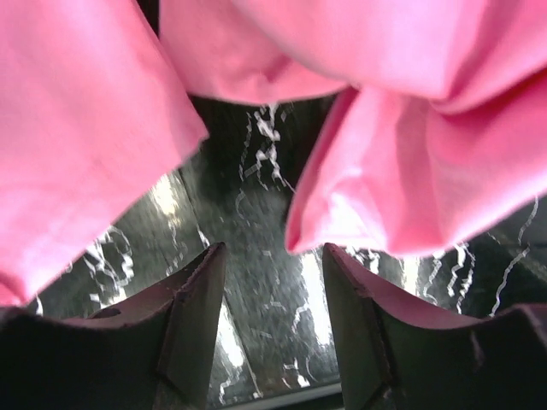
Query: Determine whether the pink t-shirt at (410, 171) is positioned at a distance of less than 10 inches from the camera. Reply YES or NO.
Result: YES
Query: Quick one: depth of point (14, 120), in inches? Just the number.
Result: 5.1
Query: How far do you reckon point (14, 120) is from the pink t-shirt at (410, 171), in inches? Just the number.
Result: 6.5
